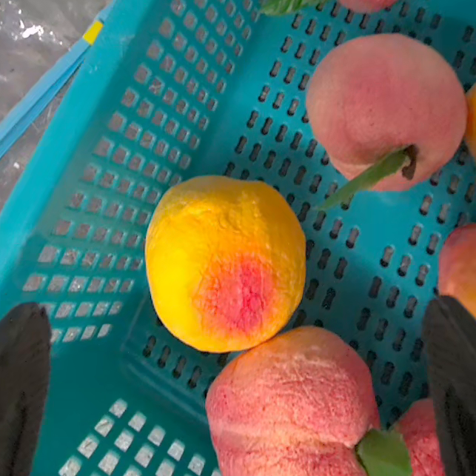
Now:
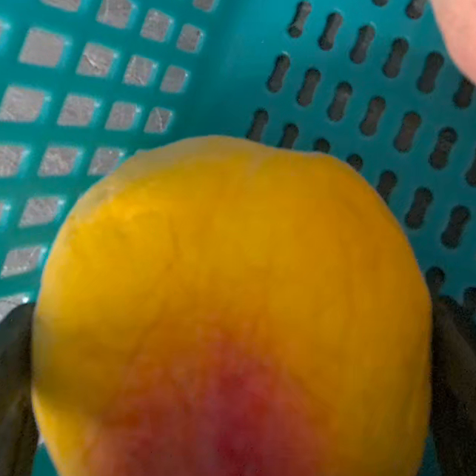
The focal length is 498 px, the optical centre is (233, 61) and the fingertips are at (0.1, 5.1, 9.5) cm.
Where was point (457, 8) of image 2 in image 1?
[313, 116]
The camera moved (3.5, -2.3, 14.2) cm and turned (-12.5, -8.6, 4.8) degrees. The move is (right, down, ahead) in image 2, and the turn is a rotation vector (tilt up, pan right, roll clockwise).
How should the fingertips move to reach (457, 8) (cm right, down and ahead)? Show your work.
Match in image 1: (313, 116)
Lens distortion: small
Without the rotation = (313, 116) rotated by (12.5, 8.6, -4.8) degrees = (392, -4)
Parallax in x = 392 − 457 = -65 px
Pixels from centre = 392 − 233 = 159 px
Depth = (focal length × move right − pixels from centre × move ahead) / parallax = (498 × 3.5 − 159 × 14.2) / (-65) = (1743 − 2257.8) / (-65) = -514.8 / (-65) = 7.9 cm
Right of the camera = (x − centre x) × depth / focal length = (457 − 233) × 7.9 / 498 = 3.6 cm
Down from the camera = (y − centre y) × depth / focal length = (8 − 61) × 7.9 / 498 = -0.8 cm
From the fingertips = (right, down, depth) − fingertips = (3.6, -0.8, 7.9) − (0.1, 5.1, 9.5) = (3.5, -5.9, -1.6) cm
Between the fingers? no
